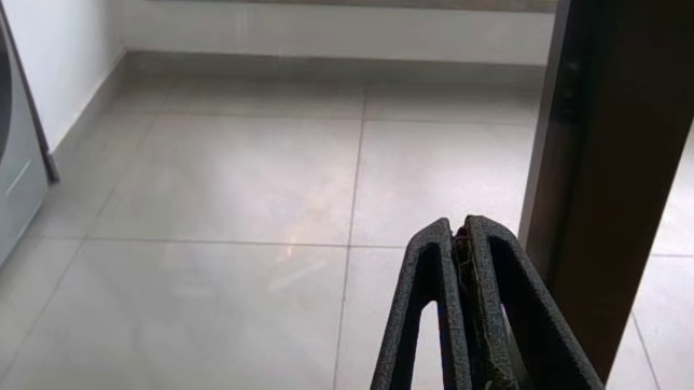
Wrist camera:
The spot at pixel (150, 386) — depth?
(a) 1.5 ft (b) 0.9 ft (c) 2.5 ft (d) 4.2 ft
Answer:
d
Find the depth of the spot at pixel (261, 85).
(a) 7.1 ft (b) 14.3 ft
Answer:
a
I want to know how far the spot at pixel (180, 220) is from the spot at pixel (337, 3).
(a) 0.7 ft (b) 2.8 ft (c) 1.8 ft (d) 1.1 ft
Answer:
b
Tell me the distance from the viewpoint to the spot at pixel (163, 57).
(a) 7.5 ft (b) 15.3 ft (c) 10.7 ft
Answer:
a
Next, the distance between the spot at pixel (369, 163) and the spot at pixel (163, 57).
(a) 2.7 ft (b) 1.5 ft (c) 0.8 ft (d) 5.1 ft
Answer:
a
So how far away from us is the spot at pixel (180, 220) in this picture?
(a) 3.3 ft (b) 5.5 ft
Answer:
b
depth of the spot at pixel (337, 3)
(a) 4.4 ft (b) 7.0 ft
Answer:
b
